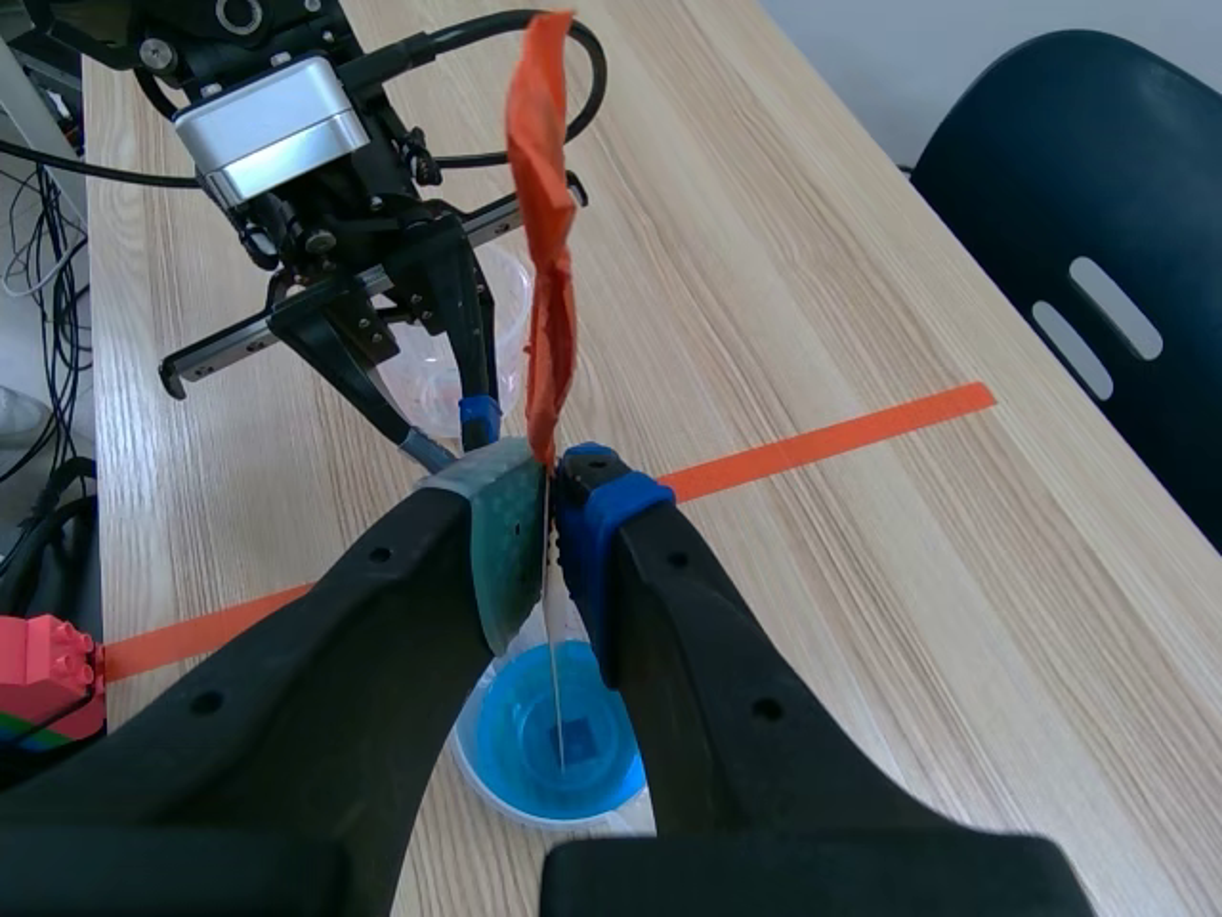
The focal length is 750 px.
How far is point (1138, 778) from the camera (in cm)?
37.4
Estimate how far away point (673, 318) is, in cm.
51.4
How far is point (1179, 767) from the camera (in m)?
0.378
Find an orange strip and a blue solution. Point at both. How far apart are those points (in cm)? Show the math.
Orange strip: at (201, 635), depth ≈ 38.5 cm
Blue solution: at (516, 763), depth ≈ 33.6 cm
Gap across the image ≈ 17.7 cm
Depth gap = 38.5 − 33.6 = 4.9 cm
Distance = √(gap across the image² + depth gap²) = √(17.7² + 4.9²) = 18.4 cm
